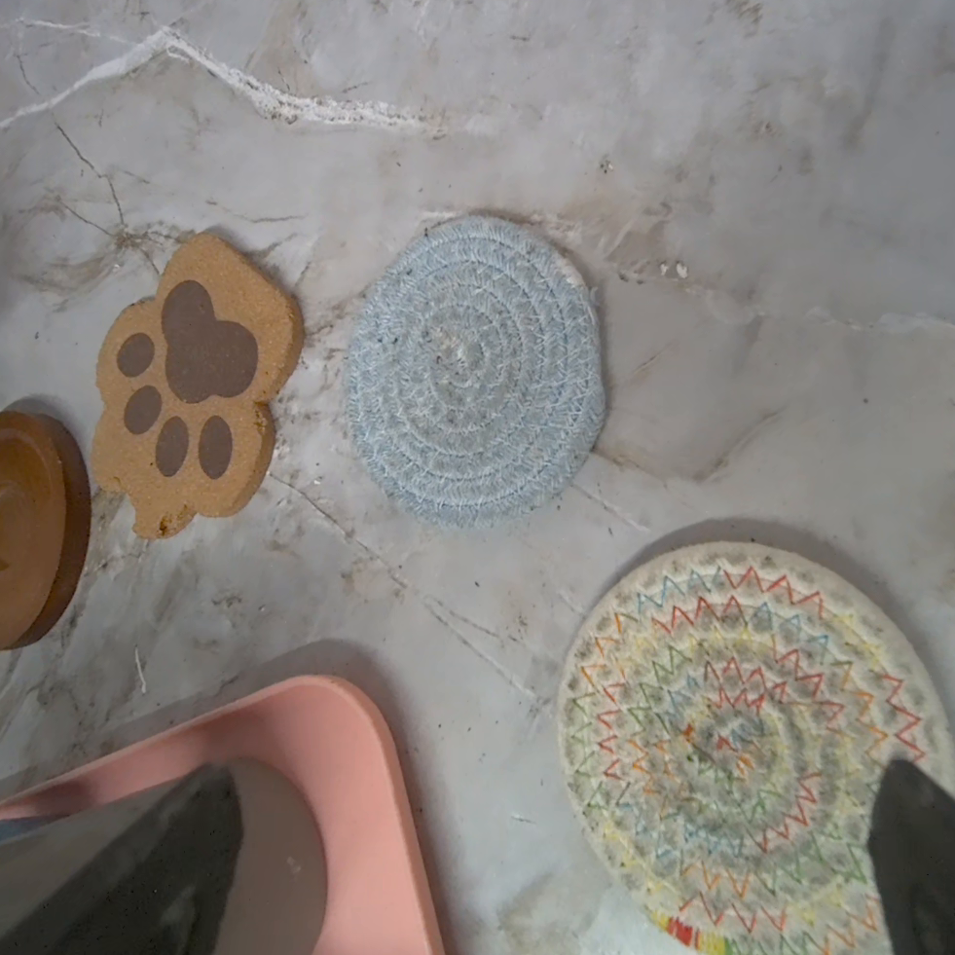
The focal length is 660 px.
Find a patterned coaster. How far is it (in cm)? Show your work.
Position in the image: (748, 690)
Opposite edges: (671, 934), (826, 570)
Apparent size = √((826 − 671)² + (934 − 570)²) = 396 px
Physical size ≈ 10.5 cm
Depth = focal length × physical size / apparent size = 660 × 10.5 / 396 = 17.5 cm
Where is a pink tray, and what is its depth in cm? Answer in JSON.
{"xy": [312, 727], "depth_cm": 24.0}
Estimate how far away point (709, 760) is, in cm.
18.7
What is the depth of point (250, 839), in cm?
21.6
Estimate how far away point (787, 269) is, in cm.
19.9
